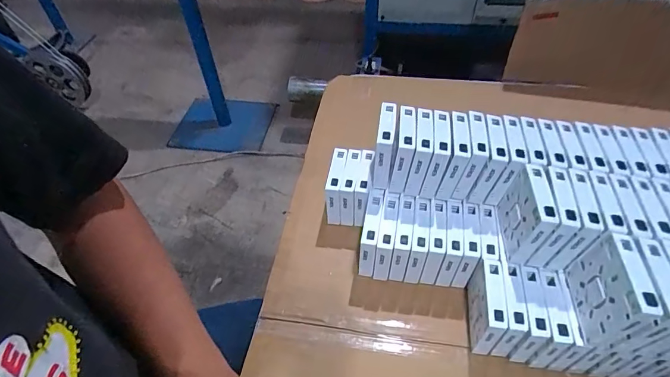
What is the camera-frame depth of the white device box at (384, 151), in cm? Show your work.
Edge pixels: (389, 102), (380, 189)
Real size across the line of sight ≈ 12.0 cm
Size in the image = √((389 − 380)² + (189 − 102)²) = 87 px
Focal length ≈ 390 px
Depth = focal length × real size ÷ size in the image = 390 × 12.0 ÷ 87 = 53.8 cm
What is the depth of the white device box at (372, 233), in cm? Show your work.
Edge pixels: (376, 189), (363, 276)
Real size across the line of sight ≈ 12.6 cm
Size in the image = √((376 − 363)² + (276 − 189)²) = 88 px
Depth = focal length × real size ÷ size in the image = 390 × 12.6 ÷ 88 = 55.8 cm
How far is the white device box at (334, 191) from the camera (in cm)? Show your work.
Edge pixels: (338, 147), (330, 224)
Real size across the line of sight ≈ 12.1 cm
Size in the image = √((338 − 330)² + (224 − 147)²) = 77 px
Depth = focal length × real size ÷ size in the image = 390 × 12.1 ÷ 77 = 61.3 cm
